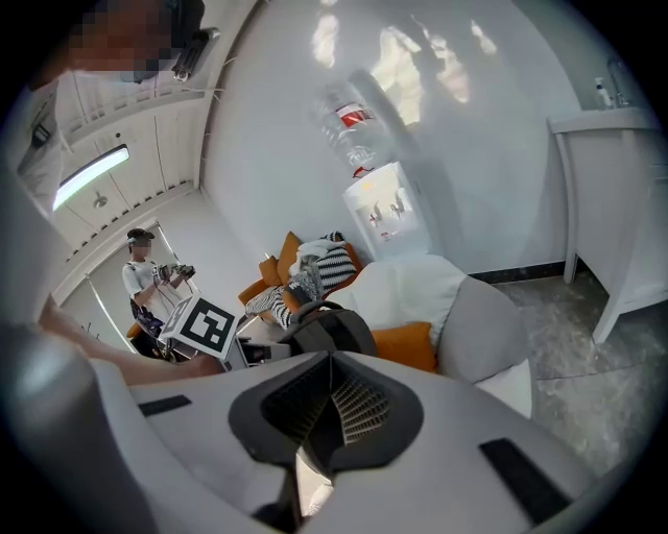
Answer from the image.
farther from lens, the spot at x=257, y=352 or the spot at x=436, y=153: The spot at x=436, y=153.
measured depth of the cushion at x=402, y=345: 46.7 cm.
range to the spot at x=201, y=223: 231.1 cm.
